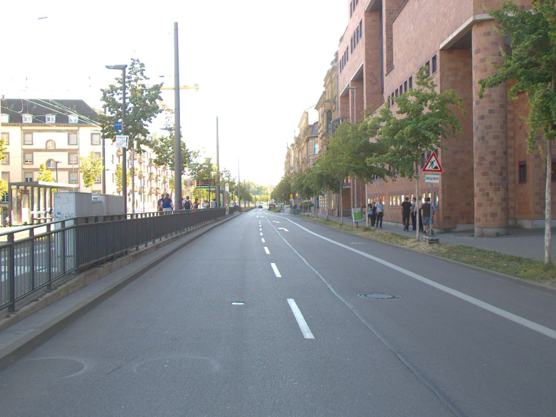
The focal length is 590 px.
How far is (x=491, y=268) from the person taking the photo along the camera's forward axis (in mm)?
14088

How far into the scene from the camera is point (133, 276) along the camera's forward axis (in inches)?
463

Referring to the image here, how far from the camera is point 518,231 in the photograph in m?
25.0

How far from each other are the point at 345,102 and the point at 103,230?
56.4m

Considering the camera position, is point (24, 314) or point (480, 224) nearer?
point (24, 314)

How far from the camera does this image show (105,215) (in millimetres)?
12239

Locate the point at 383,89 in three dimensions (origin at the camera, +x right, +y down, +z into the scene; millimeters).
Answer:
(7477, -8022, 41509)

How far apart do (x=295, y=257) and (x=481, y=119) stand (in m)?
11.2

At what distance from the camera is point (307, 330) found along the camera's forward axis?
24.4 ft

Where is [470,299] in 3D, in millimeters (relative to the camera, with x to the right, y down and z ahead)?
(3276, 1480, 10047)

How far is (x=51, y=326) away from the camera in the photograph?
6.86 meters

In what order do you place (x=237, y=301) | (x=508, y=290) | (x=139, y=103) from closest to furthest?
(x=237, y=301), (x=508, y=290), (x=139, y=103)

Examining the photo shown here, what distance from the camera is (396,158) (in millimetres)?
23407

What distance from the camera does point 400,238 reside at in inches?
1029

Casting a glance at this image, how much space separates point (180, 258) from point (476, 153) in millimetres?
13790

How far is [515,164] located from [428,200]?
454cm

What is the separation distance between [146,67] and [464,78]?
1641 centimetres

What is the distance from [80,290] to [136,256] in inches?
197

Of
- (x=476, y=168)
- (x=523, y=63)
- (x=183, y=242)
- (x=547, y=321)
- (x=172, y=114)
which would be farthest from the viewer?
(x=172, y=114)

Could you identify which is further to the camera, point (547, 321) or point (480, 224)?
point (480, 224)

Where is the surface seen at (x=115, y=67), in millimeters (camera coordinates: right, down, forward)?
(-4170, -3430, 14897)

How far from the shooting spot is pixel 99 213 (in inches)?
464

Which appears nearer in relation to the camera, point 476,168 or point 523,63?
point 523,63
